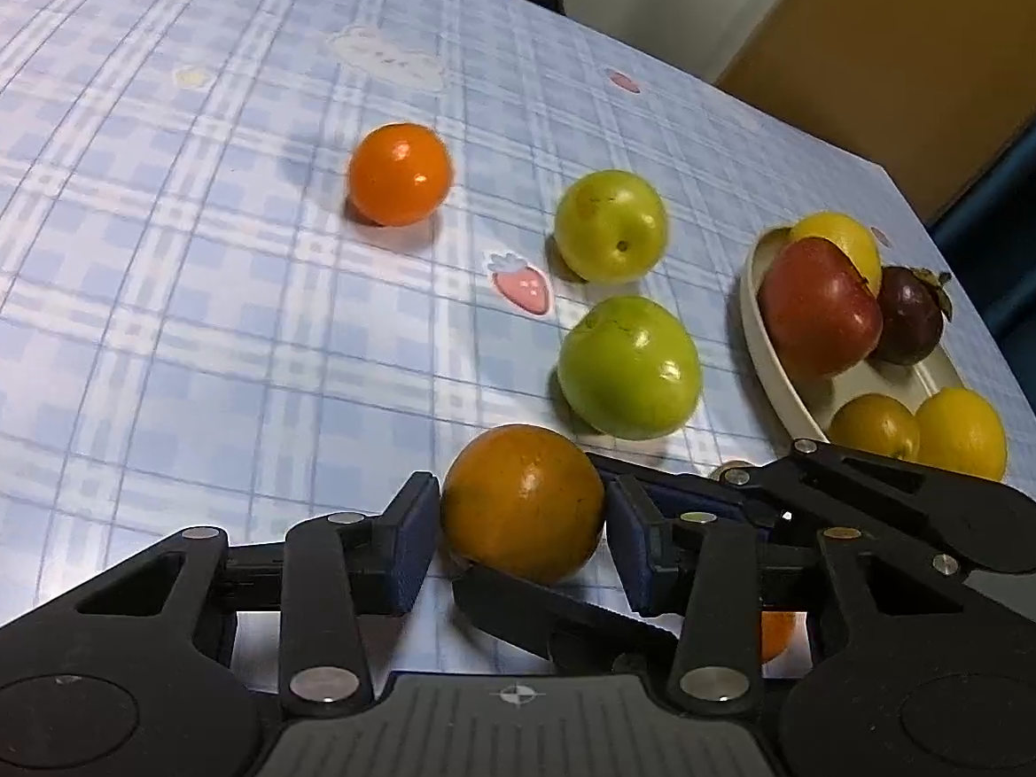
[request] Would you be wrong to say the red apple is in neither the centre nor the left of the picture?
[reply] No
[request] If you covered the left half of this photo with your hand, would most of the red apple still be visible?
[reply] Yes
